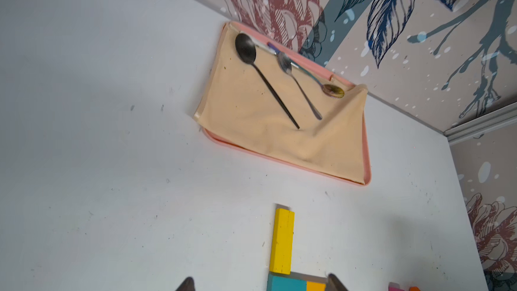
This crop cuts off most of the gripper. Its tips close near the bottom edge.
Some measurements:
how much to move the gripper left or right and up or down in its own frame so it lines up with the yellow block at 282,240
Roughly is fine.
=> 37 mm to the right, then 142 mm down
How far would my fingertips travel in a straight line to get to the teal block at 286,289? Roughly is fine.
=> 226 mm
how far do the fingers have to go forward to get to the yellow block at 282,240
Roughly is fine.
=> 168 mm
